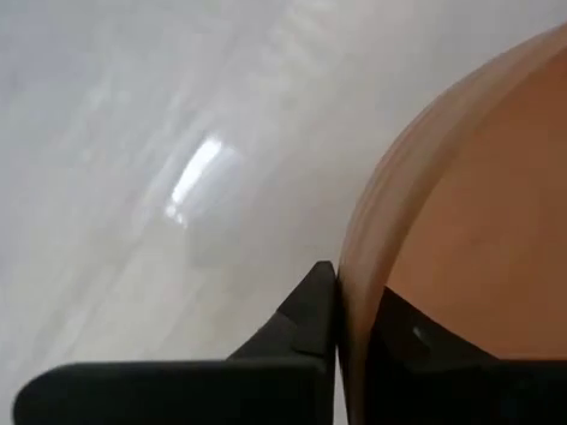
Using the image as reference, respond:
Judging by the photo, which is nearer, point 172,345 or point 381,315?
point 381,315

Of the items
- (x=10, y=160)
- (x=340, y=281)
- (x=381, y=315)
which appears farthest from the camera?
(x=10, y=160)

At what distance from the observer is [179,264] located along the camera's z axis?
25.0 cm

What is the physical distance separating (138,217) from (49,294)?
7.2 centimetres

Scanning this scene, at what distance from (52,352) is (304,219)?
0.178 m

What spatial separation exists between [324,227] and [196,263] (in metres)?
0.086

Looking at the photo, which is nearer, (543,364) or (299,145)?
(543,364)

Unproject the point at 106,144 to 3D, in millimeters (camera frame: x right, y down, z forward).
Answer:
(-109, -42, 243)

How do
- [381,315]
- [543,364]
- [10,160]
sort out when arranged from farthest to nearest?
[10,160]
[381,315]
[543,364]

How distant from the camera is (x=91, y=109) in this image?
9.50 inches

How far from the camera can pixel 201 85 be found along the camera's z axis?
24.6cm

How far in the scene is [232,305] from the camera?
0.821ft

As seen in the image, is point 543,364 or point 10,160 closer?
point 543,364

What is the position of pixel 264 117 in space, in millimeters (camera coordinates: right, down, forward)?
(-12, -61, 251)

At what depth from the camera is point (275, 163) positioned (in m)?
0.253

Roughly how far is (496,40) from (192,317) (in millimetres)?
278

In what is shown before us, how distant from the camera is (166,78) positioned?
0.244 m

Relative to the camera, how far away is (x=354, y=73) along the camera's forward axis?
0.255 m

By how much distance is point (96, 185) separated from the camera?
0.801ft

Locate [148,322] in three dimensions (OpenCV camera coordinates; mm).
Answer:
(-85, 70, 249)

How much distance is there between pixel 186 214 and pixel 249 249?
0.148ft

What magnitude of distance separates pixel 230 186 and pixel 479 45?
0.197 meters

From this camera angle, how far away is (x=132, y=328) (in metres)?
0.249
